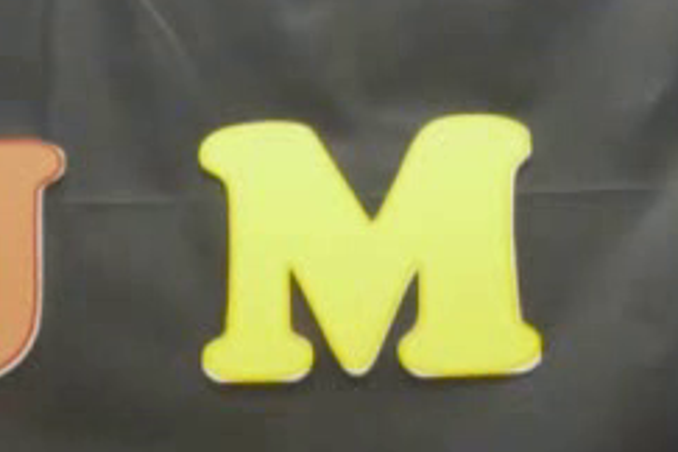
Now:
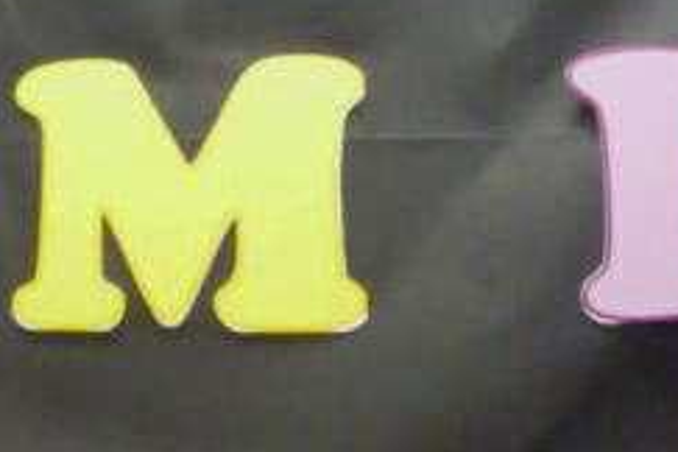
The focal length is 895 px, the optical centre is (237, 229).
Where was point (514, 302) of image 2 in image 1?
[672, 338]
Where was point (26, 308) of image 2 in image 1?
[217, 361]
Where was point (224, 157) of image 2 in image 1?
[404, 213]
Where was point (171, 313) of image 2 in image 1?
[358, 362]
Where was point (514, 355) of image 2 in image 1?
[672, 387]
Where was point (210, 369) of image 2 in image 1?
[394, 412]
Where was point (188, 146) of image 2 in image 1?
[369, 203]
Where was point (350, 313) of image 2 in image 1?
[525, 355]
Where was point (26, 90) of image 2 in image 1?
[210, 152]
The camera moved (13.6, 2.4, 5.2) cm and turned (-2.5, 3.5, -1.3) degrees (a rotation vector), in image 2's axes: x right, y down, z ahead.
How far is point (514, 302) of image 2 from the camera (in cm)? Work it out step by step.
Same point in image 1: (672, 338)
Lens distortion: too large to triangulate
Estimated depth: about 85.1 cm
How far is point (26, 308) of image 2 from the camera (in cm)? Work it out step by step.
Same point in image 1: (217, 361)
Lens distortion: too large to triangulate
Estimated depth: about 89.6 cm
